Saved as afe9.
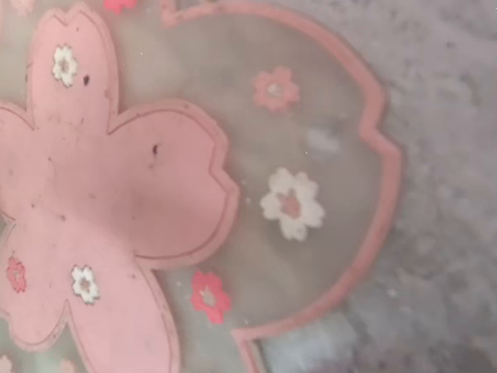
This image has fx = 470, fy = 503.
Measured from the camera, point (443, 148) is 8.8 centimeters away.
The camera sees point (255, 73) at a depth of 9.9 centimeters.
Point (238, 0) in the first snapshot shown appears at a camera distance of 9.9 centimeters.
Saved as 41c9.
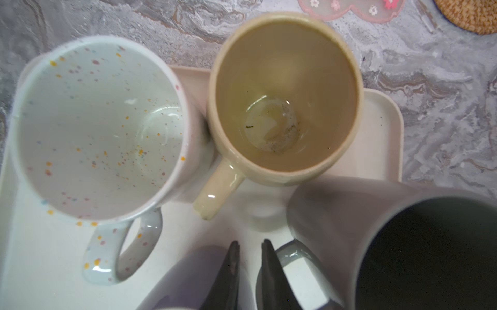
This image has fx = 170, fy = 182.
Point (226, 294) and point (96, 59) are 12.7 centimeters apart.
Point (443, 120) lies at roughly 18.8 centimeters from the camera.
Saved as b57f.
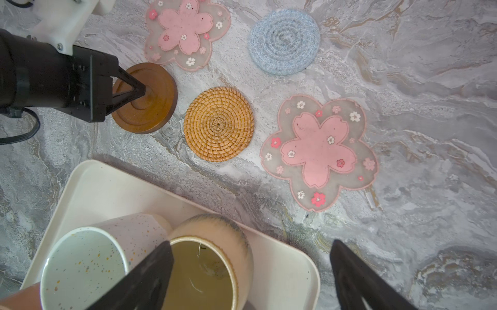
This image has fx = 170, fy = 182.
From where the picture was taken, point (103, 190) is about 26.7 centimeters away.
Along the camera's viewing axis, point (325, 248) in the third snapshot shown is 22.5 centimeters out.
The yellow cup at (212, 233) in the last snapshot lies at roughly 16.2 centimeters from the camera.
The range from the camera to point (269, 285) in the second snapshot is 6.5 centimeters.
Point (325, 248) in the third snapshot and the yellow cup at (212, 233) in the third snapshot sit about 15.4 centimeters from each other.
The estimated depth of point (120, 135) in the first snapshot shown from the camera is 11.5 centimeters.
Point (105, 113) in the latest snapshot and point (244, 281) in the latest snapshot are 21.7 centimeters apart.
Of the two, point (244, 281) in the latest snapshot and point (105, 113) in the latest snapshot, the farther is point (105, 113) in the latest snapshot.
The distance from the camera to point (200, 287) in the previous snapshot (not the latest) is 10.6 centimeters.
